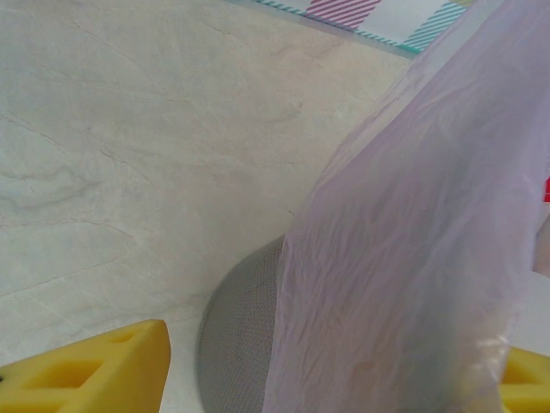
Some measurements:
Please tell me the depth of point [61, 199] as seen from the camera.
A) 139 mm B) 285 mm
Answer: B)
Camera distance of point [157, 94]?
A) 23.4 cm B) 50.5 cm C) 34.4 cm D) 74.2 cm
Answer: C)
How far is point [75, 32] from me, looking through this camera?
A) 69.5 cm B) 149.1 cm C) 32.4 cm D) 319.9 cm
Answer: C)
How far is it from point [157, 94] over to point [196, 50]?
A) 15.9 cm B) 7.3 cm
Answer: B)
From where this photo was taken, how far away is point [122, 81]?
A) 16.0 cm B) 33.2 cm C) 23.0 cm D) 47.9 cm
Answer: B)
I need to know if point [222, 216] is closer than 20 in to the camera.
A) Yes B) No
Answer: A)
